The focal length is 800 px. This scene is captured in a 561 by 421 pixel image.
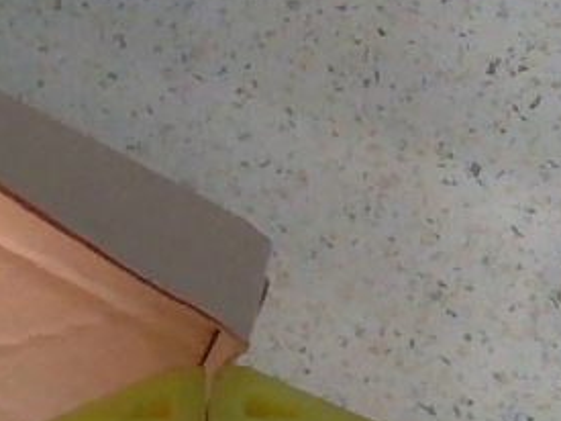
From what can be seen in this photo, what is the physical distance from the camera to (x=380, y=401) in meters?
0.231

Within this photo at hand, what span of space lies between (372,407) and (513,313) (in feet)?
0.158

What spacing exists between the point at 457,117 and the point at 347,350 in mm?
75

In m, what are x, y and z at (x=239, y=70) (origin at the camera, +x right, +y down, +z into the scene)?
(-0.012, -0.041, 0.234)

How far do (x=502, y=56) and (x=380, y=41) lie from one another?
3.7cm

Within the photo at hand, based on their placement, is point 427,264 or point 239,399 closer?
point 239,399

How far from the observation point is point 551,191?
24.3cm

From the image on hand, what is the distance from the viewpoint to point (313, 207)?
0.765 ft

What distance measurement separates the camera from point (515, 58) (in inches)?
9.67

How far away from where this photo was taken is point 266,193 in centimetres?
23.2

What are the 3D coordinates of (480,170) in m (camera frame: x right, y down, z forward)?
(0.058, -0.012, 0.241)

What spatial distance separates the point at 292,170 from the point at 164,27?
0.186 ft

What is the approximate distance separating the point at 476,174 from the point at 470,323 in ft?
0.139

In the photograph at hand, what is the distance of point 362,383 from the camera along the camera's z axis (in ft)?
0.757

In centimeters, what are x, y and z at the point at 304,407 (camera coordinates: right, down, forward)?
(0.2, 1.9, 8.3)

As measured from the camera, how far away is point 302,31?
0.779ft

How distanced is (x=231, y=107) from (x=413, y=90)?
54 millimetres

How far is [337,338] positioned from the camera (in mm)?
231

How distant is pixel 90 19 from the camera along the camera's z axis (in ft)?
0.751

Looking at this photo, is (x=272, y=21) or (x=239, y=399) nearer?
(x=239, y=399)
